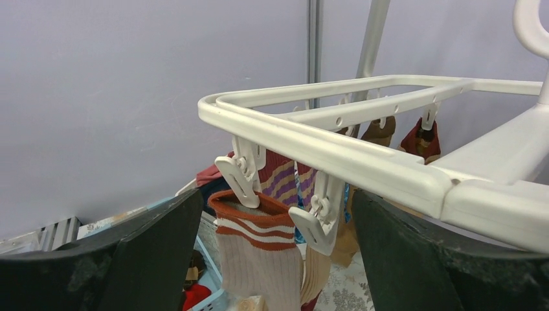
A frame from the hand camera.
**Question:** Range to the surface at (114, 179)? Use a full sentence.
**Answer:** From the viewpoint of this photo, the surface at (114, 179) is 29.1 in away.

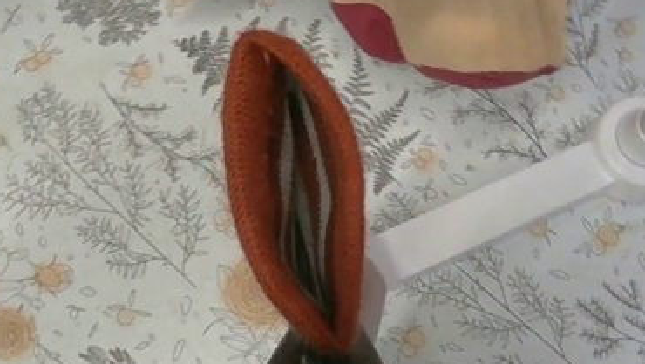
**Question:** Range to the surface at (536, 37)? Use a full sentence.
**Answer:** From the viewpoint of this photo, the surface at (536, 37) is 12.6 in away.

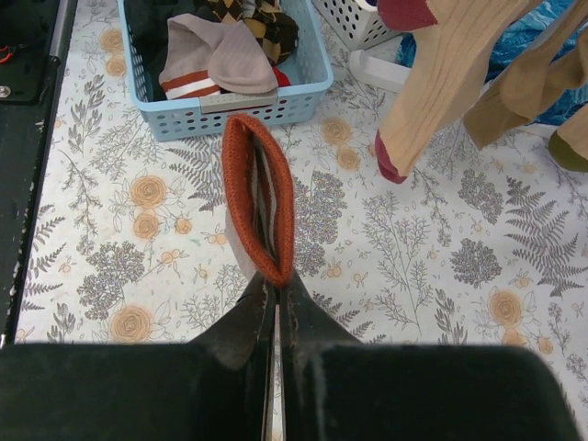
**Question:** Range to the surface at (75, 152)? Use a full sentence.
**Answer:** From the viewpoint of this photo, the surface at (75, 152) is 17.5 in away.

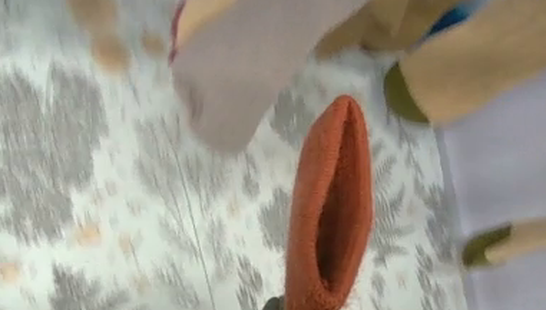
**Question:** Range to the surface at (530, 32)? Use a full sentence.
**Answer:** From the viewpoint of this photo, the surface at (530, 32) is 19.3 in away.

